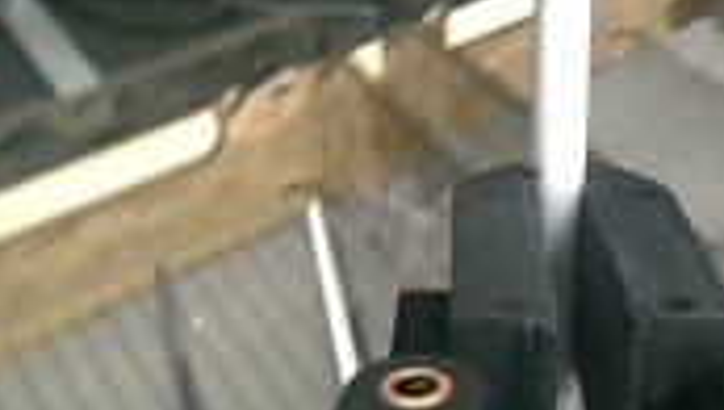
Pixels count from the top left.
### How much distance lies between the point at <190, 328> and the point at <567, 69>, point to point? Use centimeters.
Best guess: 22.8 cm.

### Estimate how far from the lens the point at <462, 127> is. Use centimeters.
That's 29.8 cm.

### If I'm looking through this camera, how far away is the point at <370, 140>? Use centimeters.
About 30.3 cm from the camera.

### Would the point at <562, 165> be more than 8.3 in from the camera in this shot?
nope

